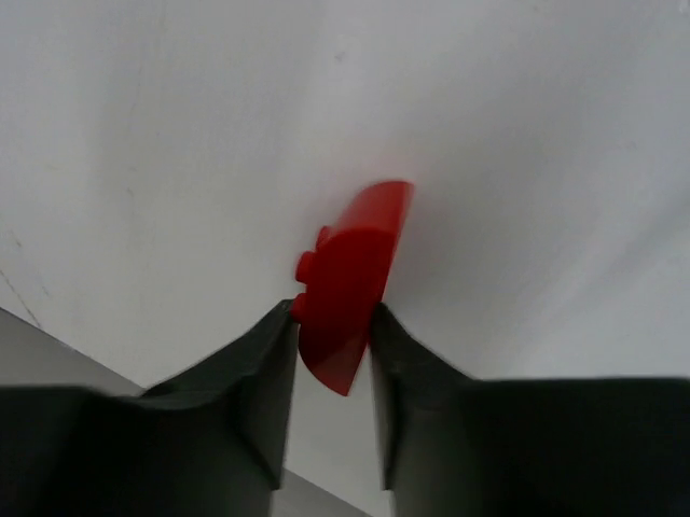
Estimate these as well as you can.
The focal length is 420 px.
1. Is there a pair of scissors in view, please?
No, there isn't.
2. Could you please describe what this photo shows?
A small red plastic piece with a curved side and little round studs sits between the two dark jaws of a gripper. Behind it is a pale, mostly plain surface with a few faint marks. A darker grey area shows at the lower left, and the image is somewhat blurry.
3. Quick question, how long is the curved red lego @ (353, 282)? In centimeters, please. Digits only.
6
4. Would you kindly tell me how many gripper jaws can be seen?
There are two gripper jaws in view.
